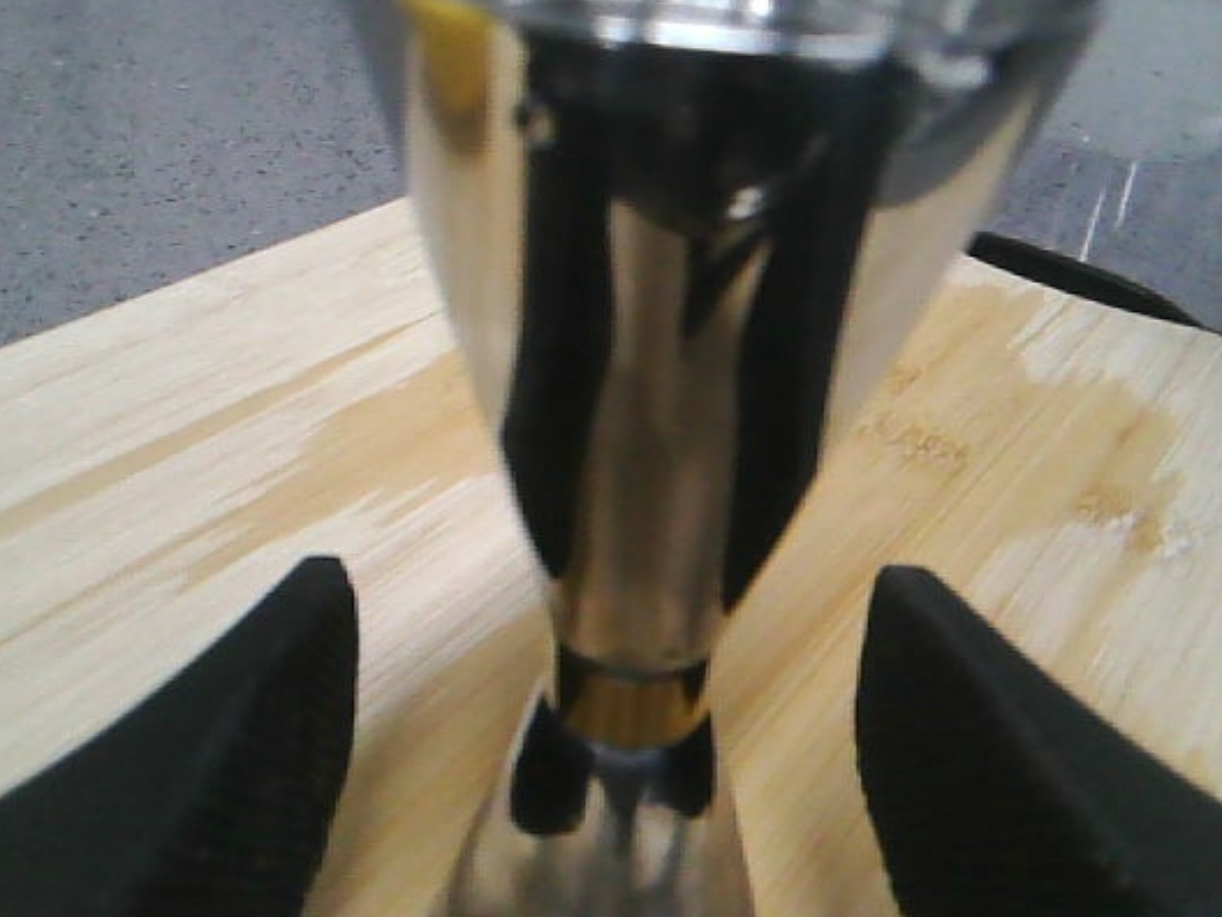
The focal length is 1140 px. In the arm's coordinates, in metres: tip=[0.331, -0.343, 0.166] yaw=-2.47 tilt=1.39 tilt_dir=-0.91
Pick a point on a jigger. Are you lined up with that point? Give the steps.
Jigger: pixel (707, 105)
Where the gripper would land if lowered straight down: (576, 912)
Offset right in the picture ≈ -0.002 m
Offset up in the picture ≈ -0.029 m, after correcting for the viewing angle (in raw pixels, the point is above the landing spot)
Picture right, in the arm's axes = (cos(yaw), sin(yaw)) = (cos(-2.47), sin(-2.47)) = (-0.783, -0.622)
Picture up, in the arm's axes = (-sin(yaw), cos(yaw)) = (0.622, -0.783)
Move = offset right · picture right + offset up · picture up = -0.002 · (-0.783, -0.622) + (-0.029) · (0.622, -0.783) = (-0.016, 0.024) m
New position = tip + move = (0.331, -0.343) + (-0.016, 0.024) = (0.315, -0.319) m
Length of the move = √((-0.016)² + 0.024²) = 0.029 m
Lined up (within 0.02 m)? 0.029 ≥ 0.02, so no
